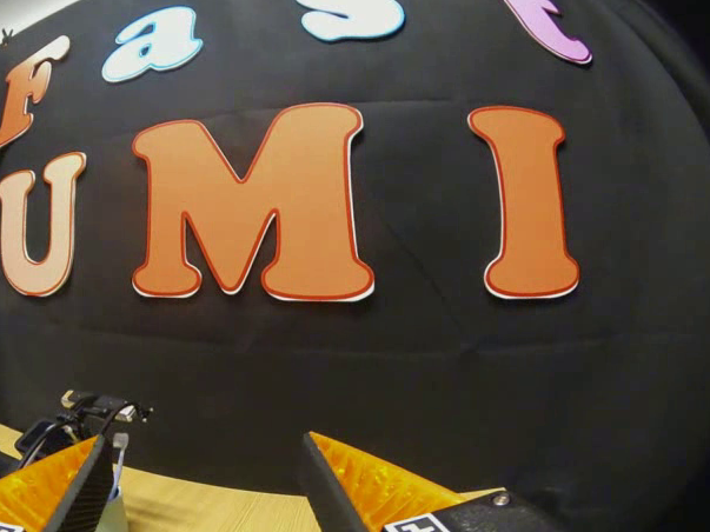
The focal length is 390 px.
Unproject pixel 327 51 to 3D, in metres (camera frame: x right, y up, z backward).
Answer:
(-0.005, 0.377, -0.513)

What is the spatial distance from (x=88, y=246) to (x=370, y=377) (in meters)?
0.491

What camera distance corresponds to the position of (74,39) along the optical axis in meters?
0.562

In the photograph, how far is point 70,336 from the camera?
503 mm

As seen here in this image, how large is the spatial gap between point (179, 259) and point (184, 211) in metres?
0.079

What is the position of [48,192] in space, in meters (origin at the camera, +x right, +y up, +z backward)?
(-0.545, 0.169, -0.521)

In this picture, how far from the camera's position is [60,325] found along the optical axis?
1.653 feet

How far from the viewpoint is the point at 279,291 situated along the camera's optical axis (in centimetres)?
47.9

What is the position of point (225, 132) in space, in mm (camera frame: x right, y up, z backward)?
(-173, 223, -500)

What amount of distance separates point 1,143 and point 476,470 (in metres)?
1.192

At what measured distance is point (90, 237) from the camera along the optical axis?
0.502m

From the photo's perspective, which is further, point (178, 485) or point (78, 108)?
point (78, 108)

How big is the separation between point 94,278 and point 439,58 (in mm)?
686

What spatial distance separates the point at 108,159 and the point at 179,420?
1.653 feet

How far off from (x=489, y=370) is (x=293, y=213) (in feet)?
1.135

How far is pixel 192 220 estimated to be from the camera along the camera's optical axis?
0.488m

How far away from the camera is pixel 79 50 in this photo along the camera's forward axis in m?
0.555

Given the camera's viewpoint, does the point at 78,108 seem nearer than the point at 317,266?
No

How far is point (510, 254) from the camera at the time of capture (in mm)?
467

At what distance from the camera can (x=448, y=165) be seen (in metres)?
0.483
